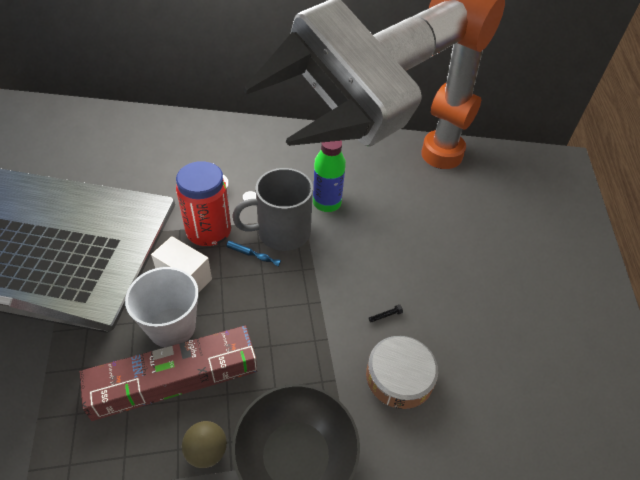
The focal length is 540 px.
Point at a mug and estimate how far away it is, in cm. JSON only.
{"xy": [279, 220], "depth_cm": 75.1}
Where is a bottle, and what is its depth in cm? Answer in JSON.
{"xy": [329, 177], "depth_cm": 79.9}
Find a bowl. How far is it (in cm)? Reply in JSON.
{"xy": [296, 437], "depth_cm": 62.2}
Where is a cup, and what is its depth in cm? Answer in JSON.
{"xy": [164, 305], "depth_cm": 71.8}
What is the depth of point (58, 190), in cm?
84.4
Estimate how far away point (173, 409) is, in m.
0.64
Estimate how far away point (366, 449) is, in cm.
62.1
